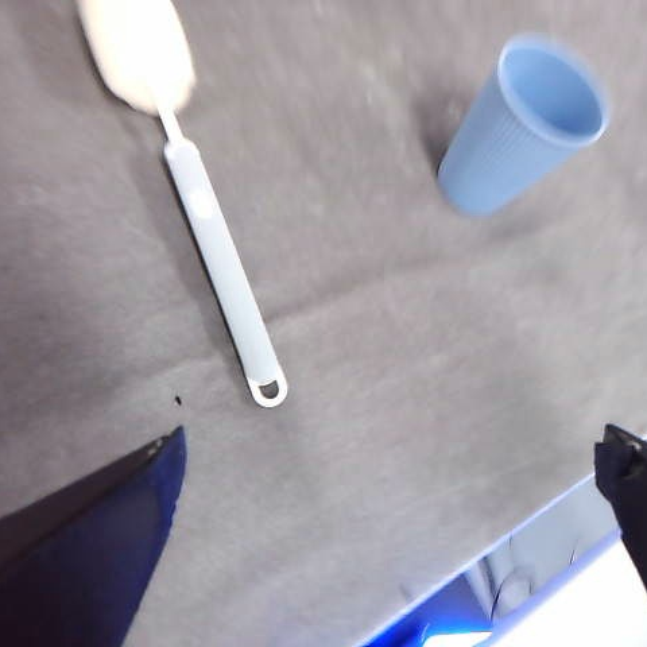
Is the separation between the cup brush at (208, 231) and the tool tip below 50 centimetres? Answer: Yes.
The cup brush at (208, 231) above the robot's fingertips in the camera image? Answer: Yes.
